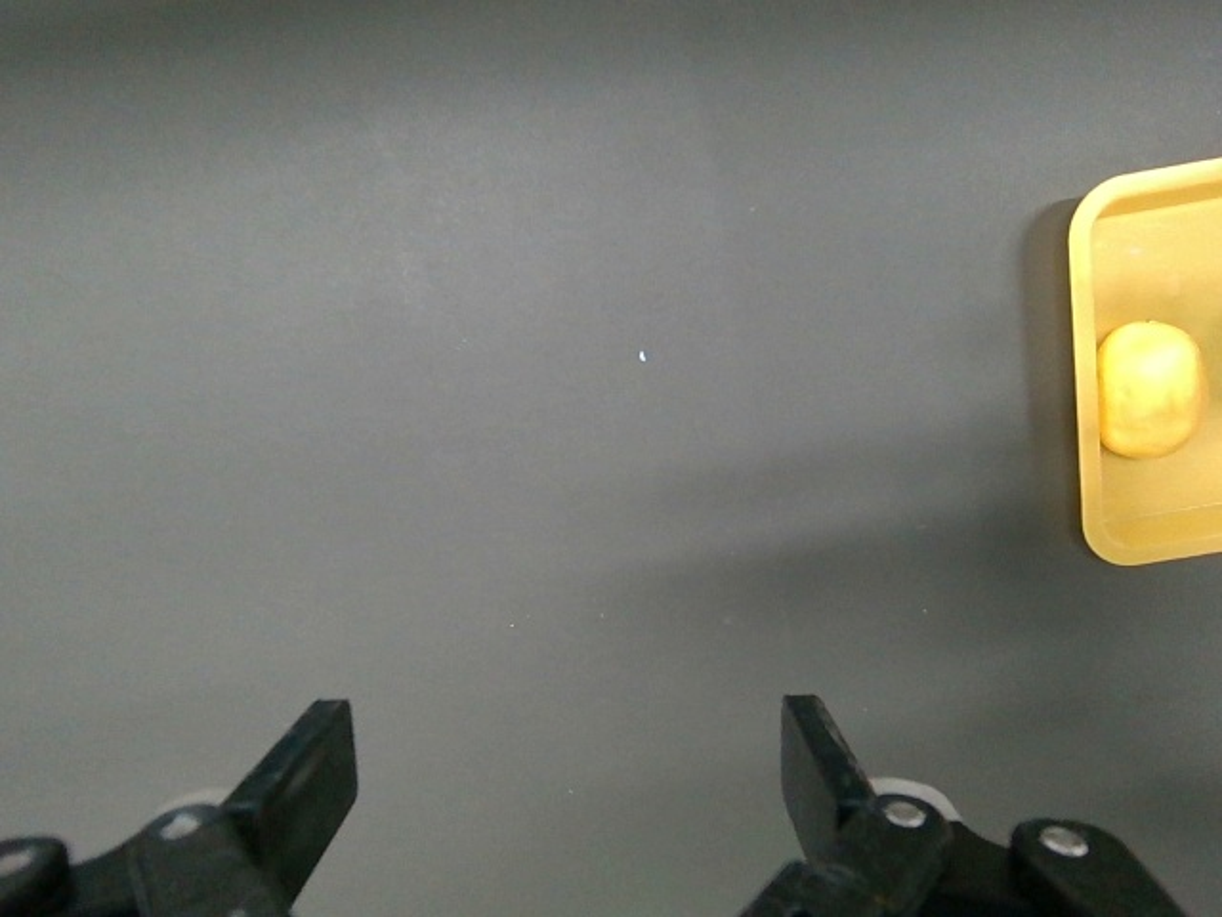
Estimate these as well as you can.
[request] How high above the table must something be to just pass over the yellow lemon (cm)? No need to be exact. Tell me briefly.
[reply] Its top is 6 centimeters up.
